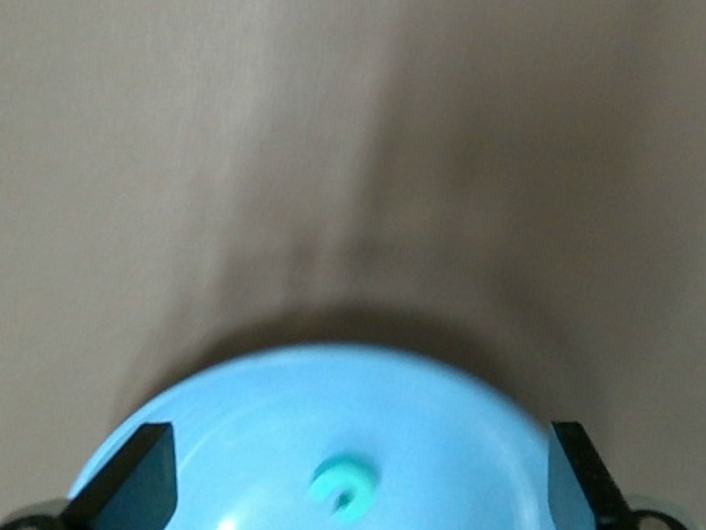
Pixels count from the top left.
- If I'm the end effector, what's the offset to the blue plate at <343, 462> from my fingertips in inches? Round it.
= left by 1, down by 2, forward by 3
